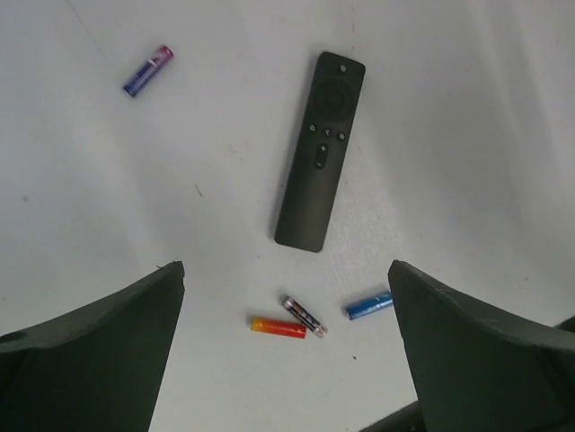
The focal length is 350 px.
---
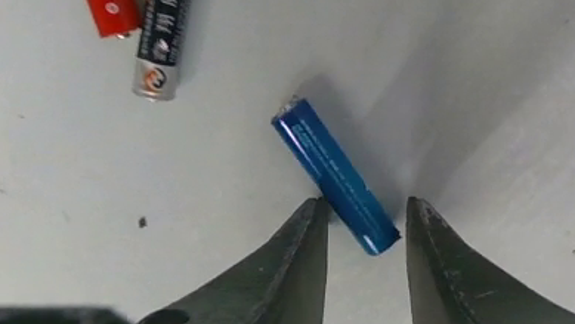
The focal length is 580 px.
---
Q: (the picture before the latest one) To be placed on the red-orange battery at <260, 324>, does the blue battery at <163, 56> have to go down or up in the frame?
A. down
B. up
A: A.
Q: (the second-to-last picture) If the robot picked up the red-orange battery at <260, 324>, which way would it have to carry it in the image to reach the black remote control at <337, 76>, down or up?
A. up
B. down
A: A.
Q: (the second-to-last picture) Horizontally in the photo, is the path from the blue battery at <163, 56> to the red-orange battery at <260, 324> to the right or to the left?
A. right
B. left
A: A.
